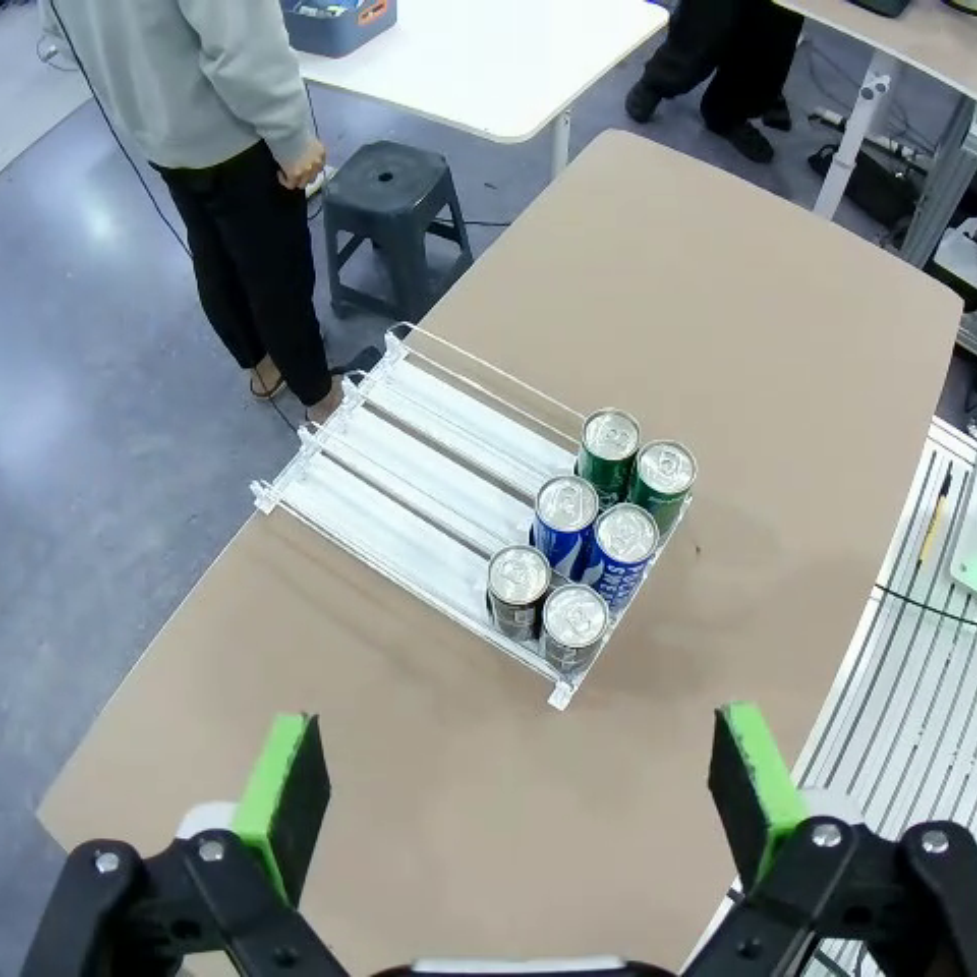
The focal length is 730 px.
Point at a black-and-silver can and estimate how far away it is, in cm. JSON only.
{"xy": [520, 579], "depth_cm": 58.3}
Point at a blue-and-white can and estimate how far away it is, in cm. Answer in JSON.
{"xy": [623, 550], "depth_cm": 57.5}
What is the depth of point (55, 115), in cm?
255.5
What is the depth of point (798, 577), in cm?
71.6
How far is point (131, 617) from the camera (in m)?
1.589
